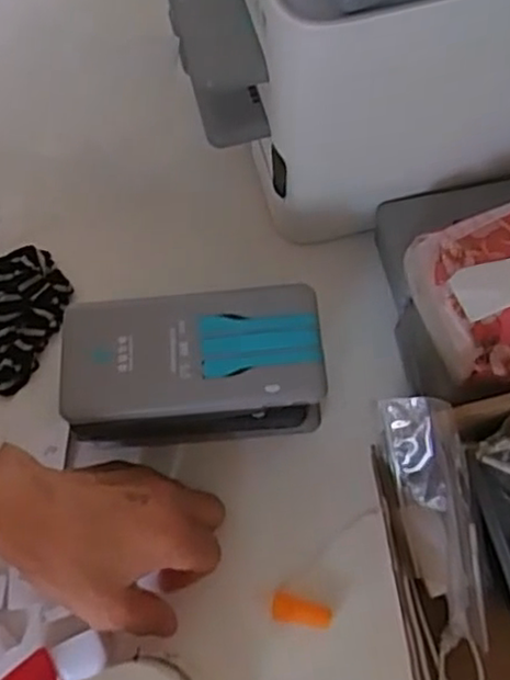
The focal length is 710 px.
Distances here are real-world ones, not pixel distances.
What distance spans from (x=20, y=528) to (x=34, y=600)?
0.108 m

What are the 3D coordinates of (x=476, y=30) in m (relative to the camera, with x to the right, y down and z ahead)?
(0.108, -0.151, 0.330)

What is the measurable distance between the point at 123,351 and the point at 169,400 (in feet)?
0.123

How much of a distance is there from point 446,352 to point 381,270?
0.343 feet

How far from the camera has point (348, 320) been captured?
1.635 feet

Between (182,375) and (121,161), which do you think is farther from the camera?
(121,161)

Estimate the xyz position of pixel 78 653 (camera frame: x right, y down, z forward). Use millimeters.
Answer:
(-99, 170, 428)

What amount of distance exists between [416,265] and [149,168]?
0.637 ft

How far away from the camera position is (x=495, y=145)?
0.443m

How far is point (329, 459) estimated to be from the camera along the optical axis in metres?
0.465

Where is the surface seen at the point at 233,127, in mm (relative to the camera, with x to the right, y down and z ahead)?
(-13, -126, 408)

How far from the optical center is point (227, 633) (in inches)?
17.17

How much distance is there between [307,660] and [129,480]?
0.471ft

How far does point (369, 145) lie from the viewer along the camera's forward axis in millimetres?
411

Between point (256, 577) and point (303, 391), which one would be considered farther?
point (256, 577)

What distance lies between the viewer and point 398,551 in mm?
417

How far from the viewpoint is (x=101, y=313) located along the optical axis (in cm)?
40.2

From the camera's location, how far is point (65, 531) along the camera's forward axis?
1.177ft

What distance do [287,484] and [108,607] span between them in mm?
135

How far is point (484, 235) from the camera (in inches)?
16.99

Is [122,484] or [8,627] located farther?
[8,627]
